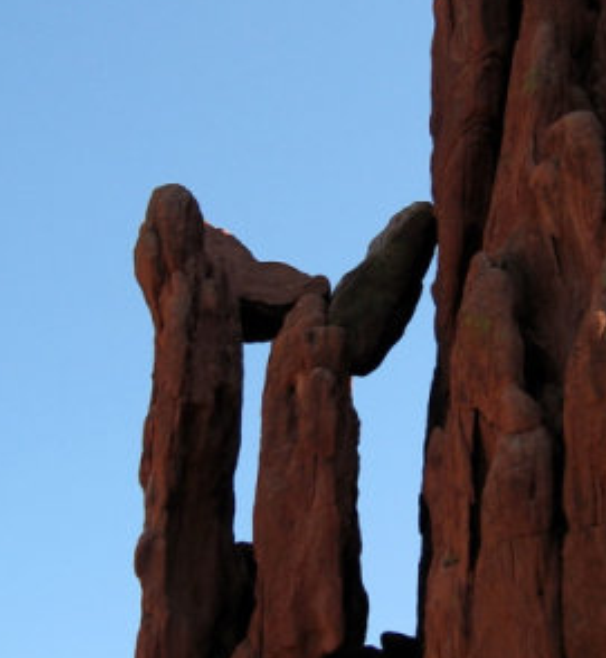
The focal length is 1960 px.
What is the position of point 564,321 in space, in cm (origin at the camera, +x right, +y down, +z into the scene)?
(344, -10, 2570)

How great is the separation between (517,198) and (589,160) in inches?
77.4

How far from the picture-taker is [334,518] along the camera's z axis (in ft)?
91.0

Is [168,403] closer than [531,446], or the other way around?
[531,446]

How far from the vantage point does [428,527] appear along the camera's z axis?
97.1 ft

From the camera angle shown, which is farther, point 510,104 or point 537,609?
point 510,104

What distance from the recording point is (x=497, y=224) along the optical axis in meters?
28.0

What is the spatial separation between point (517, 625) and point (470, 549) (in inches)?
65.8

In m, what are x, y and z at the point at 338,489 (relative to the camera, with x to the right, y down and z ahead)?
(0.51, 2.27, 28.02)

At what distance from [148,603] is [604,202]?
949 cm

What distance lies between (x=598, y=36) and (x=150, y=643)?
1111cm

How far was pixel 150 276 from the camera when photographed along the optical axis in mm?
32026

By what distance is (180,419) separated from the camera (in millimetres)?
30326

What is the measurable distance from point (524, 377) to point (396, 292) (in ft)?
23.1

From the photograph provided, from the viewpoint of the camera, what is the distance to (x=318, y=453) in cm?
2818

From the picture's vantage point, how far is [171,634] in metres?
29.2

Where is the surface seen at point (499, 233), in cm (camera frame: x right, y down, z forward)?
(279, -135, 2779)

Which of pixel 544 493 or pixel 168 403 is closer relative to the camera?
pixel 544 493

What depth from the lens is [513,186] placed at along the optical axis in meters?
27.8

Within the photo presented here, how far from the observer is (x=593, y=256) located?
82.7 feet

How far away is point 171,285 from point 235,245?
174 centimetres
